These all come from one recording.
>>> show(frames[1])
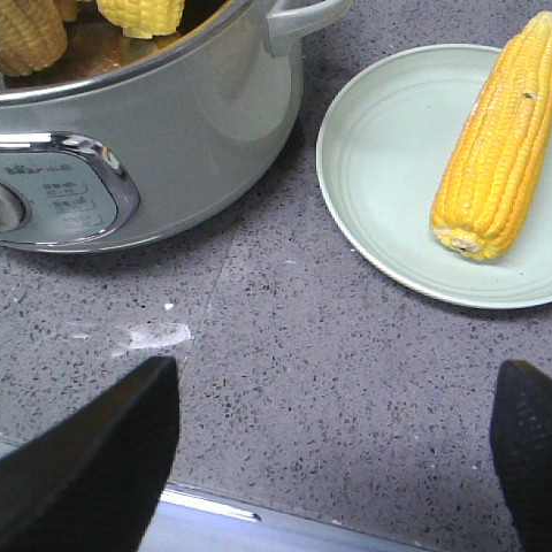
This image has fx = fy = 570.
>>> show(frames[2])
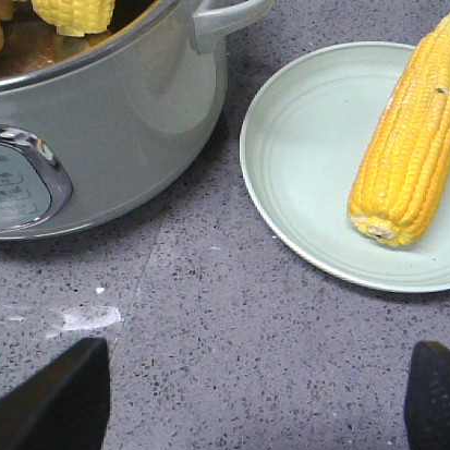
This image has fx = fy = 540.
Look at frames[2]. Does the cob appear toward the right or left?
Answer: left
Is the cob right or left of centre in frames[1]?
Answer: left
